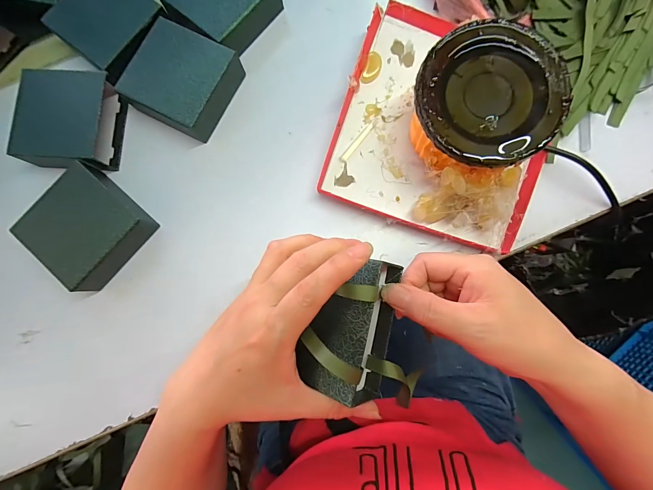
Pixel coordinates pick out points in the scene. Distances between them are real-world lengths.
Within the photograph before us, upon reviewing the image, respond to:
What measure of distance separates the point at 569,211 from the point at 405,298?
8.99 inches

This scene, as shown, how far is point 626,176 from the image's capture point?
312mm

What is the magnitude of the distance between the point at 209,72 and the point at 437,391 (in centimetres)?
45.8

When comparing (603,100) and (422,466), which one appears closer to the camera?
(422,466)

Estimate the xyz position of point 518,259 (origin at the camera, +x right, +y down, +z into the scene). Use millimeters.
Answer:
(365, 28, 592)

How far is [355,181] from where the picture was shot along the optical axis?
0.320 m

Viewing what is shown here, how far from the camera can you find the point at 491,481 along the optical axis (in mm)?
212

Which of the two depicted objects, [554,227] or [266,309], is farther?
[554,227]

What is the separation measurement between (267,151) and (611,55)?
360 millimetres

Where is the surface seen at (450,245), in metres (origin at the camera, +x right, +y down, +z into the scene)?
(0.125, 0.000, 0.313)

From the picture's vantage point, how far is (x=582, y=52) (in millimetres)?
303

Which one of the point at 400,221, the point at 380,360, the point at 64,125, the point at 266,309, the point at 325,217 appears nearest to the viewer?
the point at 266,309

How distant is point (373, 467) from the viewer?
0.232 meters

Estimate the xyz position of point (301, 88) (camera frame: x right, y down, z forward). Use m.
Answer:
(-0.027, -0.172, 0.343)

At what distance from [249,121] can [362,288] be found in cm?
24.2

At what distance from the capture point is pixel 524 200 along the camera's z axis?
0.988ft

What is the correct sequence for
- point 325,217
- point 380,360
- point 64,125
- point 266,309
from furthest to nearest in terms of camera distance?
1. point 64,125
2. point 325,217
3. point 380,360
4. point 266,309

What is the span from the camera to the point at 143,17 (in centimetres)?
32.2

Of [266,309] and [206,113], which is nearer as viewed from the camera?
[266,309]

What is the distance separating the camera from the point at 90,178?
301mm

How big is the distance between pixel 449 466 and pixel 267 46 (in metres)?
0.429

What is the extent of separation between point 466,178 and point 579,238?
2.845 feet

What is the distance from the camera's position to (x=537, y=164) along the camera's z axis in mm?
307
